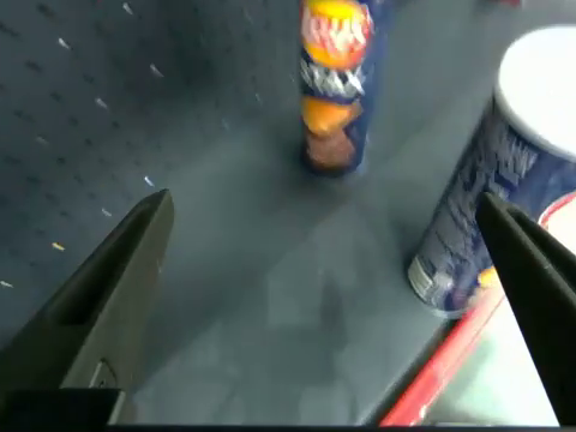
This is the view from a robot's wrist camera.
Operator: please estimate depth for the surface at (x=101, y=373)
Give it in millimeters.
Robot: 79
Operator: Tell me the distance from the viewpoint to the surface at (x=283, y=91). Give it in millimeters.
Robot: 449
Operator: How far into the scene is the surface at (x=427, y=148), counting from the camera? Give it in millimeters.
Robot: 398
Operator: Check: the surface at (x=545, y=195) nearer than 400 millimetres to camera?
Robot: yes
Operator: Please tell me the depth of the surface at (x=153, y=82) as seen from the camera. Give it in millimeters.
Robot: 349
